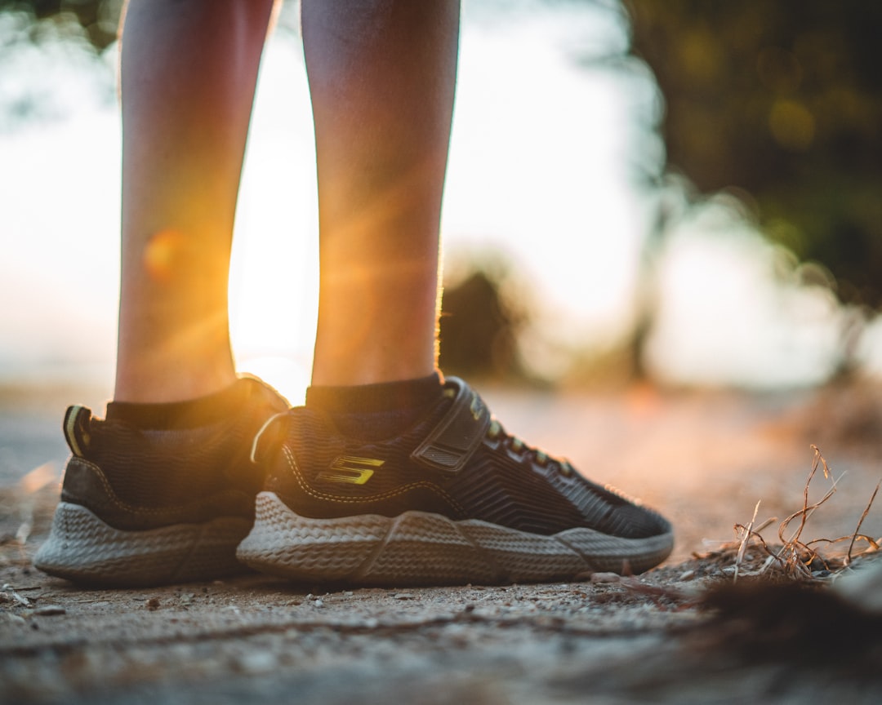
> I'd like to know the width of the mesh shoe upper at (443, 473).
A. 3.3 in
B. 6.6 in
A
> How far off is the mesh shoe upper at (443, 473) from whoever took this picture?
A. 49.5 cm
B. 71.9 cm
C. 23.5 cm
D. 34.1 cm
B
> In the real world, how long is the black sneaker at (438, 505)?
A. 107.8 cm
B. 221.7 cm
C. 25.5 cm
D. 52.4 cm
C
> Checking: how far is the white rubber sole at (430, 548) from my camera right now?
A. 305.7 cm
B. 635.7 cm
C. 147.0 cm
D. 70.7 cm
D
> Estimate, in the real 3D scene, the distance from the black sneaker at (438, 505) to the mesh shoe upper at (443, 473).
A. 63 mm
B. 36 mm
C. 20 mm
C
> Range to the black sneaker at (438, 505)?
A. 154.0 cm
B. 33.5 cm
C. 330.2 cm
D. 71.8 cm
D
